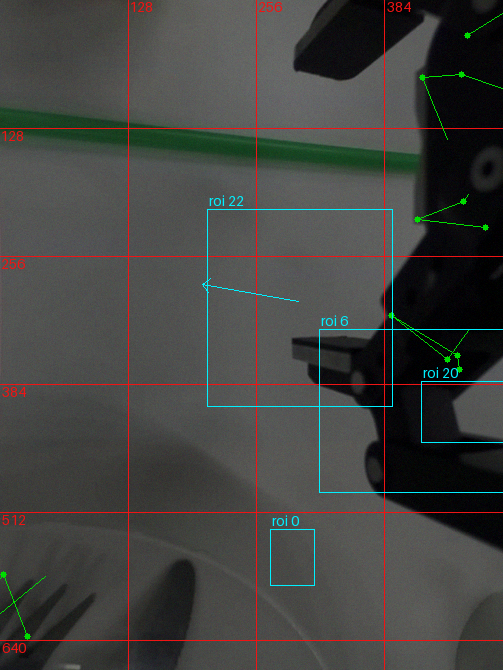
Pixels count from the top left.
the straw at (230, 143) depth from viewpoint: 18.4 cm
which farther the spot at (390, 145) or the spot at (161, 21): the spot at (390, 145)
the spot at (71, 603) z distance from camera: 14.8 cm
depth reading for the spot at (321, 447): 20.5 cm
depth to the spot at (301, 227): 19.9 cm
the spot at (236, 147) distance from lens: 18.6 cm
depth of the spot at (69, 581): 14.6 cm
